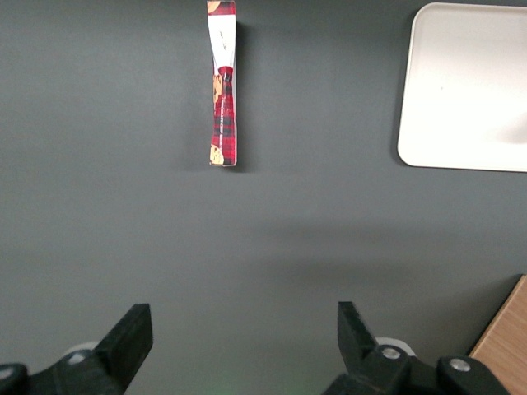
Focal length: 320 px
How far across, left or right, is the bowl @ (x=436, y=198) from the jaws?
bowl not visible
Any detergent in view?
no
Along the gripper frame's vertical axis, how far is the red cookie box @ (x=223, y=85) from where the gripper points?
6.6 inches up
